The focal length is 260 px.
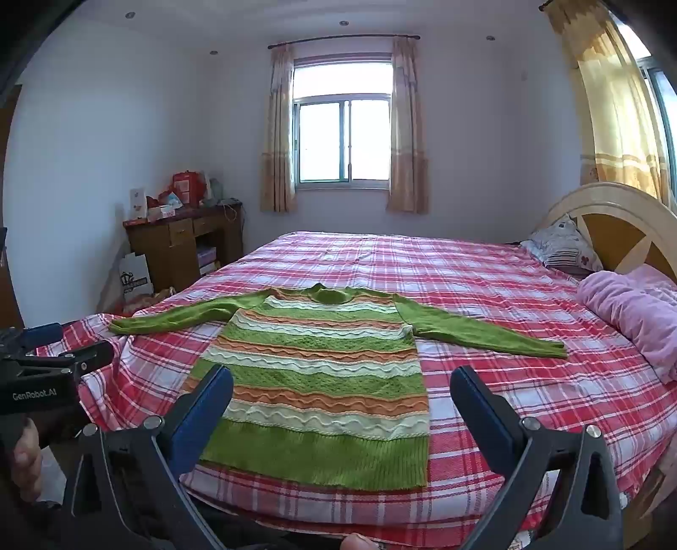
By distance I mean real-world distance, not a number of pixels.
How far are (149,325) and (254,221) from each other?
7.523 ft

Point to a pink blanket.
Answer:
(634, 312)

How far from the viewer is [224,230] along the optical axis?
7.571ft

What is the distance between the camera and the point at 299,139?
2.31m

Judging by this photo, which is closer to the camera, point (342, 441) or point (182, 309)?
point (342, 441)

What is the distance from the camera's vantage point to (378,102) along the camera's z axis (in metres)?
2.08

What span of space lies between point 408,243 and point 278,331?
1105mm

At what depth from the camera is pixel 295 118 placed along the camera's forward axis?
2.20 metres

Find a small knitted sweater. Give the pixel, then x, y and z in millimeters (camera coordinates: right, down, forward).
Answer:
(321,372), at (-31, 136, 418)

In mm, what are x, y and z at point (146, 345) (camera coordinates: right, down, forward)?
(-440, 123, 461)

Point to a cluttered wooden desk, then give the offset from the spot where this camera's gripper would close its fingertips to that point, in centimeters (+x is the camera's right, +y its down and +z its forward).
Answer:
[186, 241], offset (-121.5, -42.7, 163.6)

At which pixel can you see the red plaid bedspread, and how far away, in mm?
(466, 271), 953 mm

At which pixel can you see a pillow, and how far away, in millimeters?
[557, 245], 1008 millimeters

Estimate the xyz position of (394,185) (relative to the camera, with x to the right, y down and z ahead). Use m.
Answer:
(0.499, -0.980, 2.225)

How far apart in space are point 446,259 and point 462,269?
15.1cm

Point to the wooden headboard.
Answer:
[627, 219]

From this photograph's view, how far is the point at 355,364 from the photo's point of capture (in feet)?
1.46

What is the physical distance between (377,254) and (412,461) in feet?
3.18

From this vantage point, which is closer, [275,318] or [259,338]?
[259,338]

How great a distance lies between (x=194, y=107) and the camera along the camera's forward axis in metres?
2.00

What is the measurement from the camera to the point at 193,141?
2184 mm

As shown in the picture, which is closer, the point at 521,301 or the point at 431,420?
the point at 431,420

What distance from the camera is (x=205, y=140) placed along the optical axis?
2.32 metres
